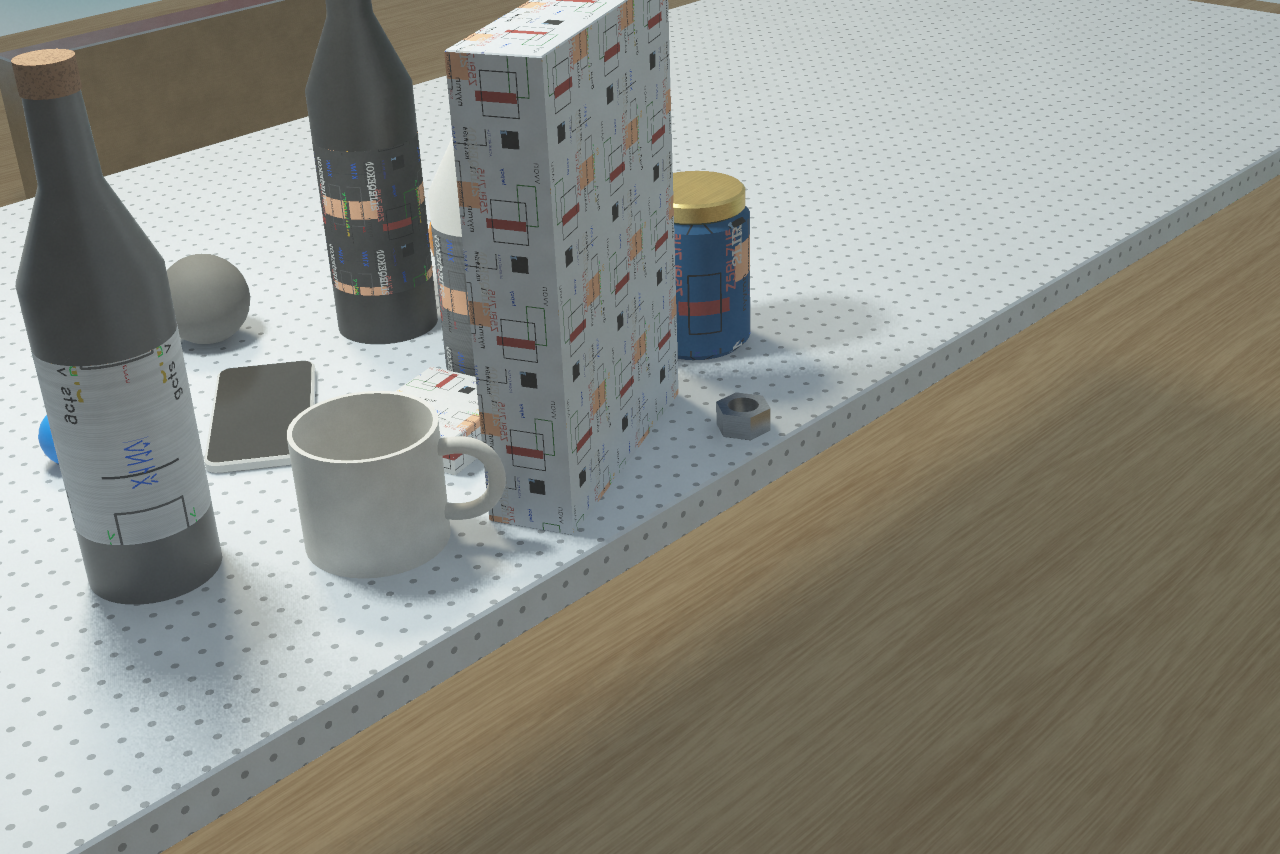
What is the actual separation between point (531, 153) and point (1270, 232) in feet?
9.662

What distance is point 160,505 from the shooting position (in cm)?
85.6

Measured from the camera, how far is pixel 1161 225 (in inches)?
52.71

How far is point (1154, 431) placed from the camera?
8.642 feet

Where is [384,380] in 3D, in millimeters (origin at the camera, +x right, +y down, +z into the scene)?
(-182, -33, 1115)

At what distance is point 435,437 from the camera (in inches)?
35.02

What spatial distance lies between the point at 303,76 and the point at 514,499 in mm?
3152

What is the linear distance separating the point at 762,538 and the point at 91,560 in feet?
5.230

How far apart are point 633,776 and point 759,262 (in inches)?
34.07

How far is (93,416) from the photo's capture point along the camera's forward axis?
2.694 ft

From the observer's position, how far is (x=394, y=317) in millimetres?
1159

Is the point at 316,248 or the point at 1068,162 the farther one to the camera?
the point at 1068,162

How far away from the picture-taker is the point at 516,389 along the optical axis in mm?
890

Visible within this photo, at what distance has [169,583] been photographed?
878 mm

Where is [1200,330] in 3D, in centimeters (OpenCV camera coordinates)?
(106.6, -18.3, 296.8)

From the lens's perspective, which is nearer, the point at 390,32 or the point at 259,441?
the point at 259,441

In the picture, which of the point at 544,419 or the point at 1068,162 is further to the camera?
the point at 1068,162

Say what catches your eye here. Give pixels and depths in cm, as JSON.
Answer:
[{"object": "ball", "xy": [208, 298], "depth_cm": 113.8}, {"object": "bottle", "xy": [109, 360], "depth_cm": 80.8}]
